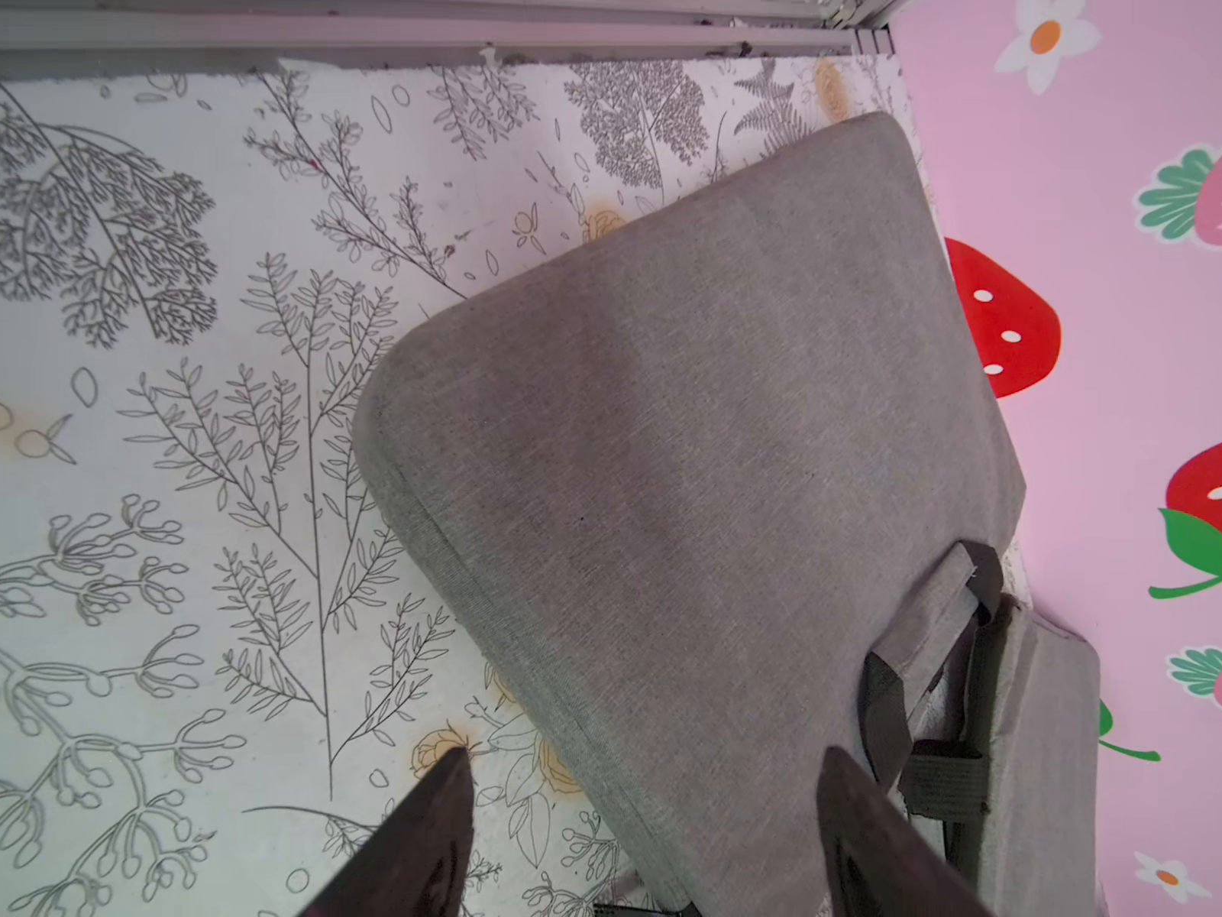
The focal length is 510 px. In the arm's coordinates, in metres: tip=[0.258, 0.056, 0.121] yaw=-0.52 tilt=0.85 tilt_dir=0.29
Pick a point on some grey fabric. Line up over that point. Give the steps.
Grey fabric: at (681, 450)
Where the gripper would land: (496, 675)
Gap right in the picture ~ 0.065 m
Gap up in the picture ~ 0.070 m
Picture right, in the arm's axes = (cos(yaw), sin(yaw)) = (cos(-0.52), sin(-0.52)) = (0.868, -0.497)
Picture up, in the arm's axes = (-sin(yaw), cos(yaw)) = (0.497, 0.868)
Move = gap right * picture right + gap up * picture up = 0.065 * (0.868, -0.497) + 0.070 * (0.497, 0.868) = (0.091, 0.028) m
Target = tip + move = (0.258, 0.056) + (0.091, 0.028) = (0.349, 0.084) m
Distance to move = sqrt(0.091**2 + 0.028**2) = 0.095 m
Lined up to begin with (within 0.02 m)? 0.095 >= 0.02, so no
